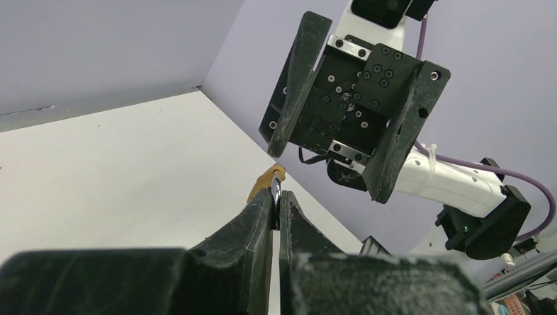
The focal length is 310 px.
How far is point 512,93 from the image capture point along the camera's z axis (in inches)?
26.68

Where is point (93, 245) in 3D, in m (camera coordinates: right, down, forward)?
(-0.305, 0.146, 0.512)

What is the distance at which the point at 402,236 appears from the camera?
89.0 centimetres

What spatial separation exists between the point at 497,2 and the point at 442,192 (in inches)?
20.46

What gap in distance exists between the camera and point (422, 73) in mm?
222

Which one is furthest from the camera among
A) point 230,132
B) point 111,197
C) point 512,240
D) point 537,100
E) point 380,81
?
point 230,132

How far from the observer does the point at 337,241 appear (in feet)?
2.795

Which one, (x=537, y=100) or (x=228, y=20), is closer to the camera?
(x=537, y=100)

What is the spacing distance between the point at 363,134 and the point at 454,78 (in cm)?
59.5

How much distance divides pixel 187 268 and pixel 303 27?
22.7 centimetres

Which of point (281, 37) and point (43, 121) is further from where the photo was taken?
point (281, 37)

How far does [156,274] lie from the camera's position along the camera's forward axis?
0.033 m

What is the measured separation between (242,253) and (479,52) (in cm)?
81.0

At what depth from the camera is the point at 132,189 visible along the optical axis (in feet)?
2.042

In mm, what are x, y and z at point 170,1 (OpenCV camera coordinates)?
(-239, -346, 686)

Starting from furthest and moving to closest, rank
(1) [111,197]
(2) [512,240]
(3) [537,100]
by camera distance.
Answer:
(3) [537,100], (1) [111,197], (2) [512,240]

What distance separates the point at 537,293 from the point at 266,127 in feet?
5.346

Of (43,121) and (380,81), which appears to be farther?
(43,121)

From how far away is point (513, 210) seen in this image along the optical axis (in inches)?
15.06

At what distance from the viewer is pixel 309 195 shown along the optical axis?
0.930 meters

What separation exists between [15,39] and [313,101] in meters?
0.538

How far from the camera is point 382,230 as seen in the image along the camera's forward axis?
36.03 inches

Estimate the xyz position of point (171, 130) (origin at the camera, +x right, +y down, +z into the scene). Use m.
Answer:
(-0.275, -0.070, 0.803)
